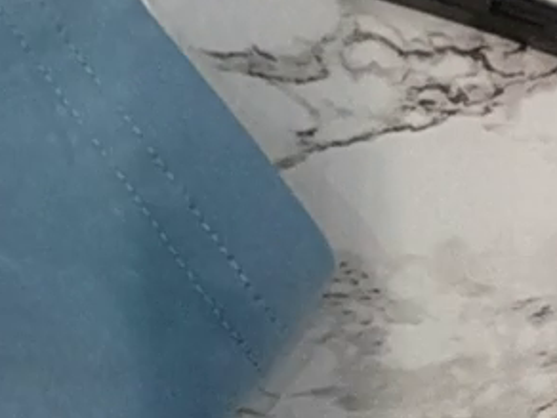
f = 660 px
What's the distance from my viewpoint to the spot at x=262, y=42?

Estimated at 11.6 centimeters.

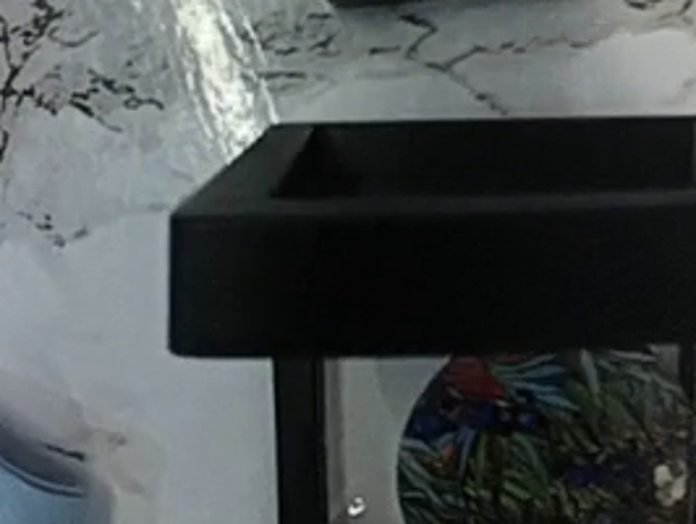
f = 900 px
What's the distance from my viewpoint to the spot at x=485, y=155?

Estimated at 12.8 centimeters.

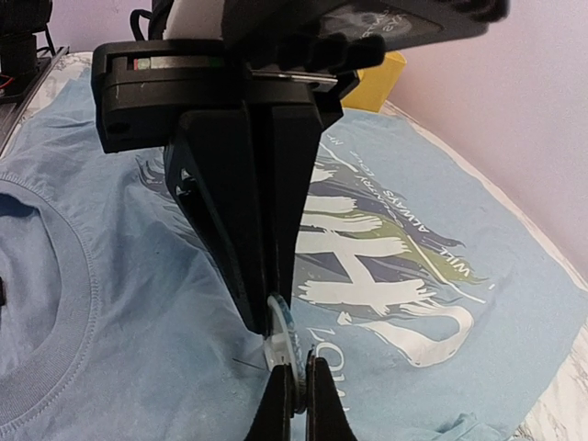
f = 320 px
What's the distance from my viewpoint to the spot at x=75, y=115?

Estimated at 28.5 centimeters.

